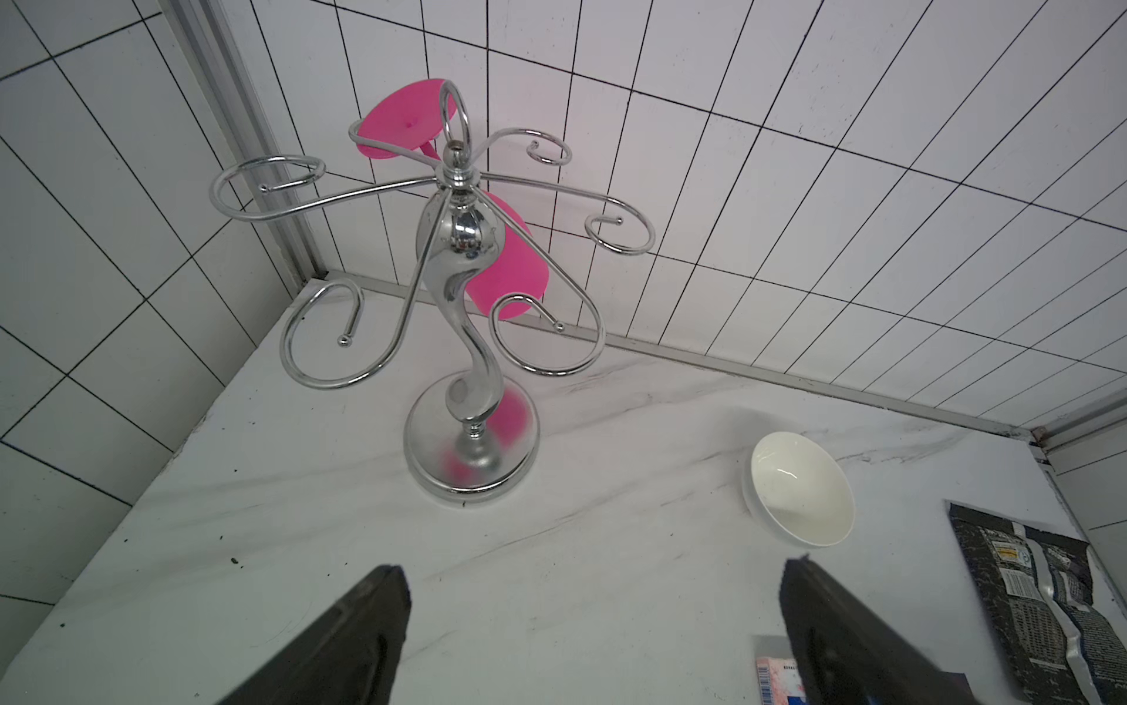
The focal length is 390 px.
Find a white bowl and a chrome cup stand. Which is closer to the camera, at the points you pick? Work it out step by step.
White bowl: at (796, 480), depth ≈ 47.8 cm
Chrome cup stand: at (471, 434), depth ≈ 42.6 cm
Compare the depths: 42.6 < 47.8
Closer to the camera: chrome cup stand
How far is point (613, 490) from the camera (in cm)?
44.8
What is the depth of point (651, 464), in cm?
47.6
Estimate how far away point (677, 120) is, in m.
0.383
